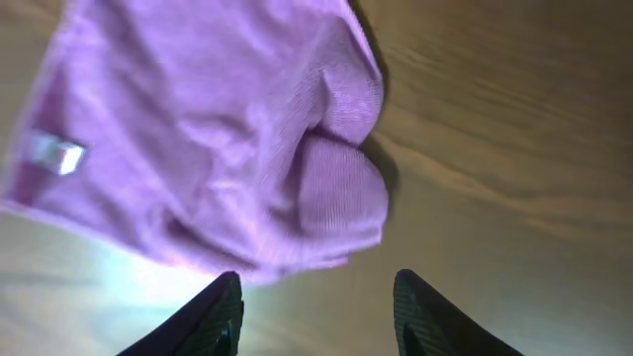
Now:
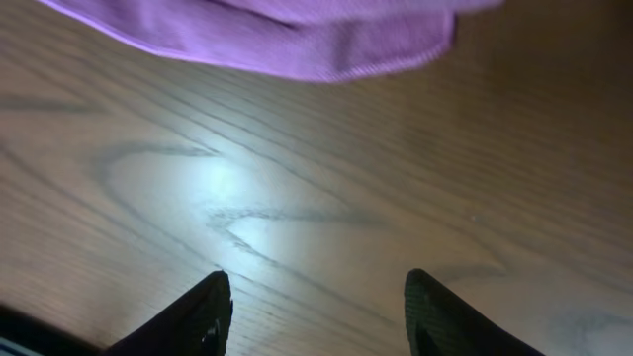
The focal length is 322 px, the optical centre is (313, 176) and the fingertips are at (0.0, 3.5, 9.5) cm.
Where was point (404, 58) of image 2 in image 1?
[327, 261]
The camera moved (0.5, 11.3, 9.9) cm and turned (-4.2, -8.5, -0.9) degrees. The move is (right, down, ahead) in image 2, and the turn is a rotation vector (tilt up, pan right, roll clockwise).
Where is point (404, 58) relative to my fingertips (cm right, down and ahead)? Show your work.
Same point in image 1: (327, 261)
Lens distortion: small
Corrected for the turn = (327, 261) rotated by (4.2, 8.5, 0.9) degrees = (374, 238)
Disparity in y = 238 - 58 = 180 px
Pixels from centre = 238 - 176 = 62 px
Depth = (focal length × move down - pixels from centre × move ahead) / disparity = (322 × 11.3 - 62 × 9.9) / 180 = (3638.6 - 613.8) / 180 = 3024.8 / 180 = 16.8 cm
Right of the camera = (x - centre x) × depth / focal length = (404 - 313) × 16.8 / 322 = 4.7 cm
Down from the camera = (y - centre y) × depth / focal length = (58 - 176) × 16.8 / 322 = -6.2 cm
Offset = (right, down, depth) - fingertips = (4.7, -6.2, 16.8) - (0.0, 3.5, 9.5) = (4.7, -9.7, 7.3) cm
Would the fingertips close on that exact spot? no
